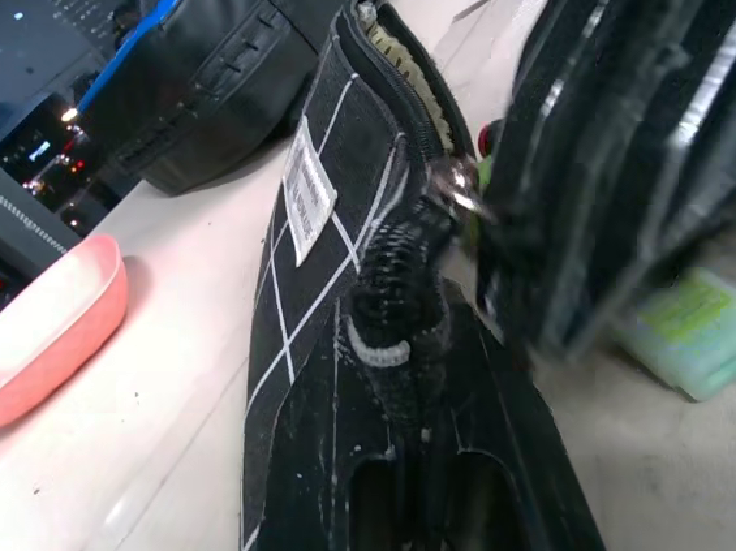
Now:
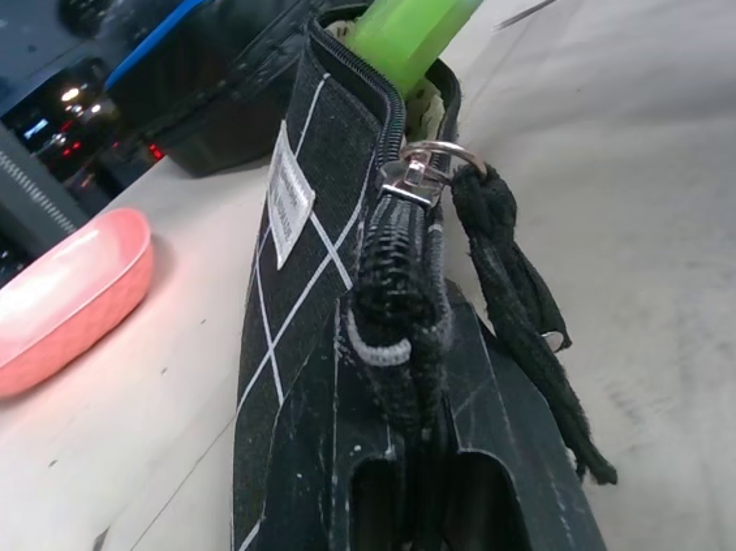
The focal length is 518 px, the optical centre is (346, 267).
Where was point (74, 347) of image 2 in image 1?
[56, 376]
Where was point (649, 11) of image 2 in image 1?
out of view
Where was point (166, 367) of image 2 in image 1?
[138, 391]
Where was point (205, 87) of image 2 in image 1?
[166, 110]
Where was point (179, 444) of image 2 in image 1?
[144, 468]
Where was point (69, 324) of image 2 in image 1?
[47, 356]
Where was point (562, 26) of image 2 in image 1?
[509, 17]
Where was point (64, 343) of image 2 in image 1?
[45, 373]
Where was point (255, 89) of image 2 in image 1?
[214, 107]
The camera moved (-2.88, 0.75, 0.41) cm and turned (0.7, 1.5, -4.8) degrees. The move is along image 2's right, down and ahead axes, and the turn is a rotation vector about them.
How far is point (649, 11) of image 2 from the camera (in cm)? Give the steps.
Same point in image 1: out of view, so can't triangulate
Depth by eye ~ 27.5 cm
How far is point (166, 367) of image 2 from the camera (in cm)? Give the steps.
Same point in image 1: (138, 391)
Lens distortion: small
Corrected for the turn = (138, 391) rotated by (-0.7, -1.5, 4.8) degrees = (111, 380)
Parallax in x = 111 - 166 = -55 px
Pixels from centre = 111 - 346 = -235 px
Depth = (focal length * move right - pixels from centre * move ahead) / parallax = (518 * (-2.88) - (-235) * 0.41) / (-55) = (-1491.84 - (-96.35)) / (-55) = -1395.49 / (-55) = 25.4 cm
